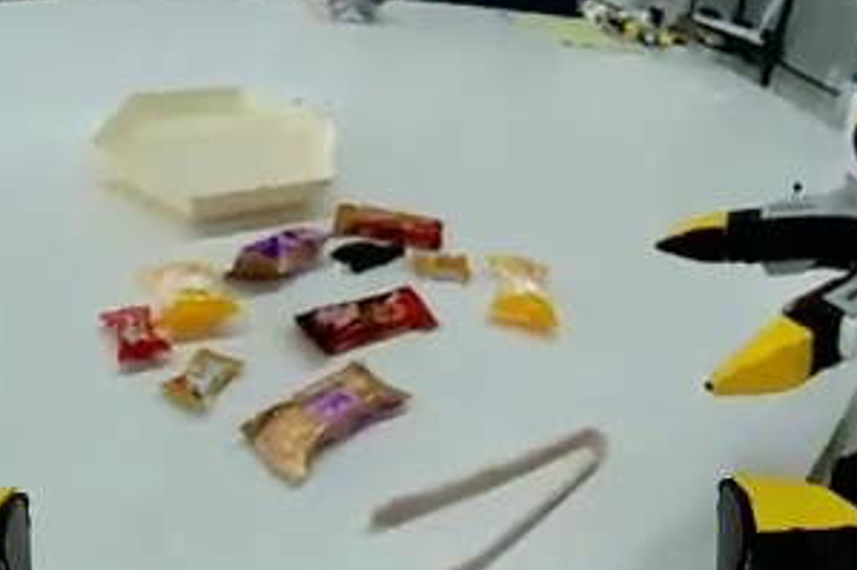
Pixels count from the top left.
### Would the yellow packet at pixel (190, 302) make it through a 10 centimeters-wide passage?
yes

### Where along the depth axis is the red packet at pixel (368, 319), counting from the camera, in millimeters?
About 360 millimeters.

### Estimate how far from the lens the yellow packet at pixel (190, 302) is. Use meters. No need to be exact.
0.33 meters or so.

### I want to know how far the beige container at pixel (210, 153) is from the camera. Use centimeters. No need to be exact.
The depth is 52 centimeters.

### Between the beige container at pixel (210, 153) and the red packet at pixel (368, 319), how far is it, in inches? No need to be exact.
About 9 inches.

